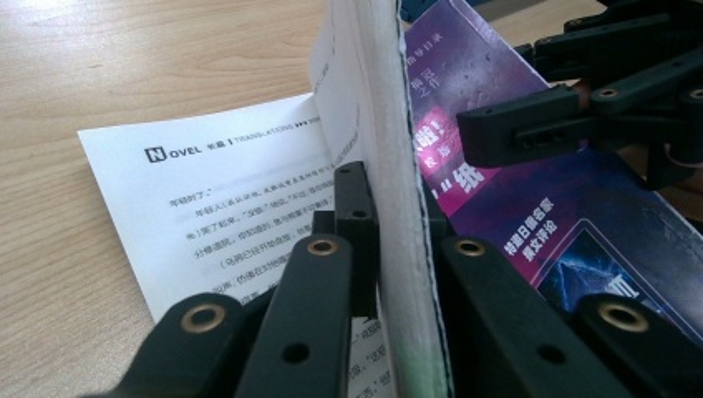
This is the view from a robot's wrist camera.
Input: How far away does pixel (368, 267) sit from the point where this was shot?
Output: approximately 8.4 centimeters
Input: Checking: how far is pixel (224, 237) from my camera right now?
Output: approximately 12.8 centimeters
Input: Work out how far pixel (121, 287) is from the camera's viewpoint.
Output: approximately 11.0 centimeters
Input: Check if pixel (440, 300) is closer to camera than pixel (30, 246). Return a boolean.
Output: true
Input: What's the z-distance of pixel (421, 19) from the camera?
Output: approximately 17.7 centimeters
